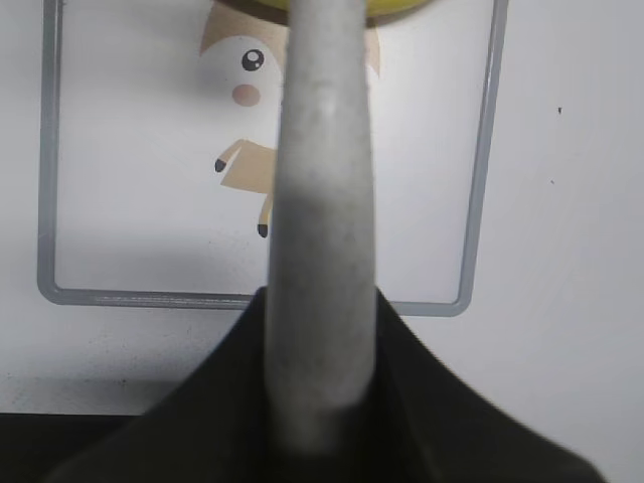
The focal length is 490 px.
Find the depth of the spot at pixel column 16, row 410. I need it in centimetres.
25.2 centimetres.

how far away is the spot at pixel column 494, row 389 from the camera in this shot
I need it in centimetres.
28.9 centimetres.

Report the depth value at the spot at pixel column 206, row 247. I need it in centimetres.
24.9 centimetres.

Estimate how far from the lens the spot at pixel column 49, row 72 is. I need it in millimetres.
231 millimetres.

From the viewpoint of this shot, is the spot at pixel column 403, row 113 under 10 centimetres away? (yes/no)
No.

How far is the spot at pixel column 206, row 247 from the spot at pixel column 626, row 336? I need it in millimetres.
251 millimetres.

